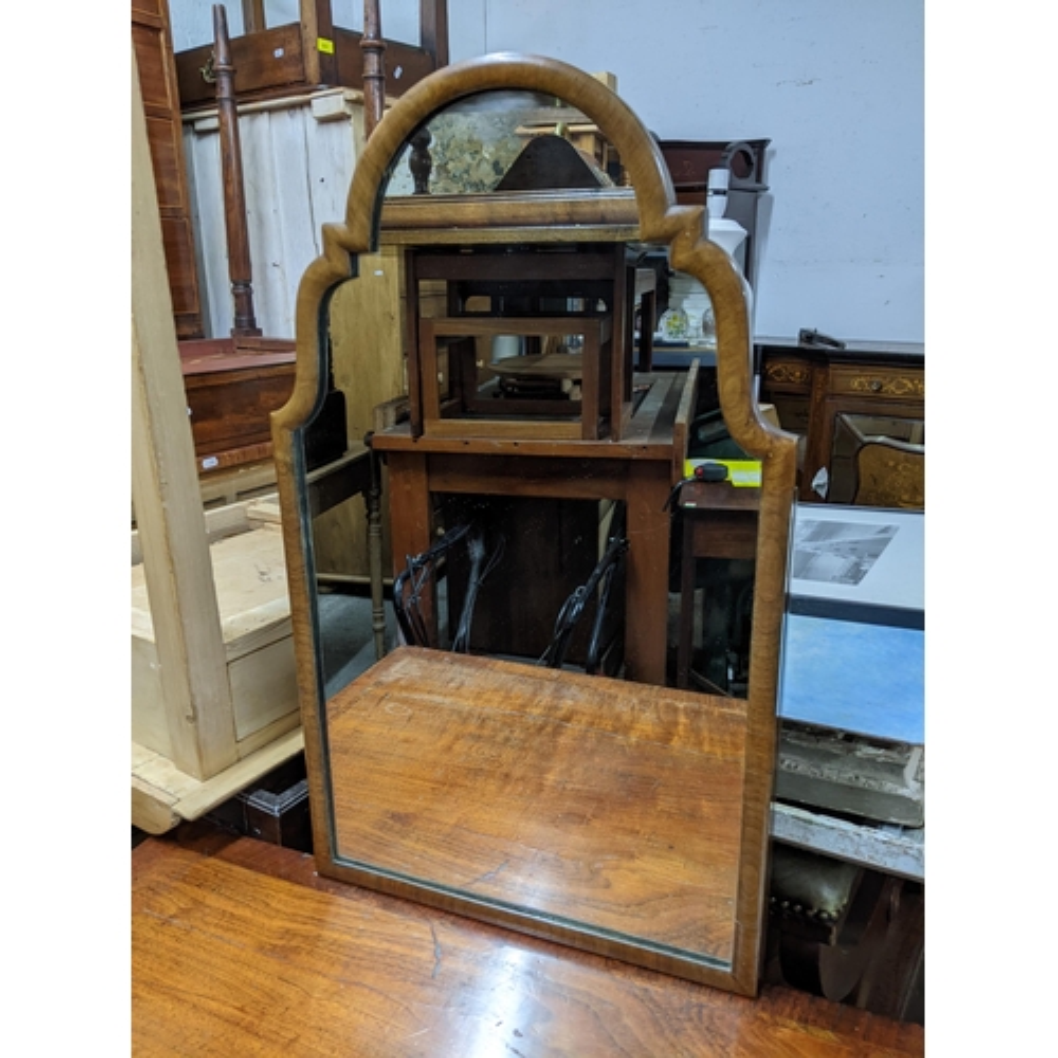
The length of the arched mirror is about 80 cm.
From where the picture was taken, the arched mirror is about 110 cm away.
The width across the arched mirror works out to 45 cm.
